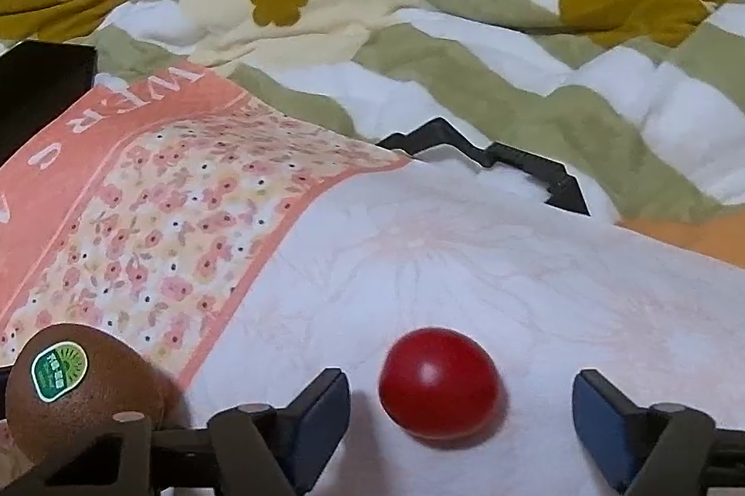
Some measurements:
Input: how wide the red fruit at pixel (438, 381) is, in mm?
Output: Something like 33 millimeters.
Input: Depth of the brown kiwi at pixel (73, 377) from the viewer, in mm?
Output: It's about 142 millimeters away.
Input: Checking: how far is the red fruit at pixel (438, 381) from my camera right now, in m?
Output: About 0.149 meters from the camera.
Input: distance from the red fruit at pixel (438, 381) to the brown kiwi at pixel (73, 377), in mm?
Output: About 111 millimeters apart.
